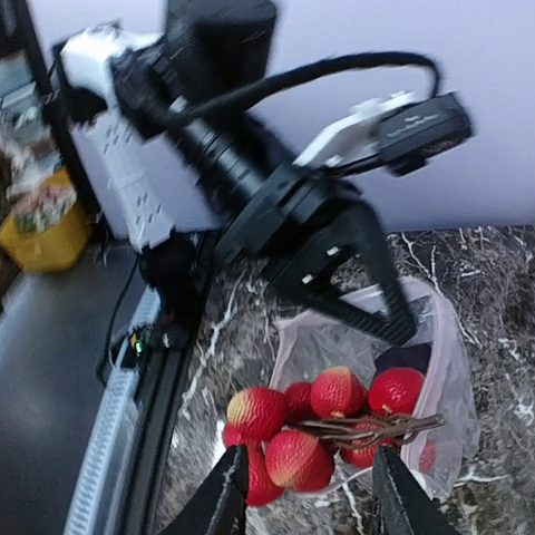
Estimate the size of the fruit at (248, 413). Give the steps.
Actual size ≈ 3.8 cm
Edge pixels: (227, 413), (287, 413)
Apparent size = 287 − 227 = 60 px
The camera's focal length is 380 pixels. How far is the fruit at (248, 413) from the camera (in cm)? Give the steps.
Depth = focal length × actual size ÷ apparent size = 380 × 3.8 ÷ 60 = 24.1 cm
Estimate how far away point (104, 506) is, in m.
0.366
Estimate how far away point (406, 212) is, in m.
0.748
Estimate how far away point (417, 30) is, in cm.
52.1
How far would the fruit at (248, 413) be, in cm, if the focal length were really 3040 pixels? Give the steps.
Depth = focal length × actual size ÷ apparent size = 3040 × 3.8 ÷ 60 = 192.5 cm
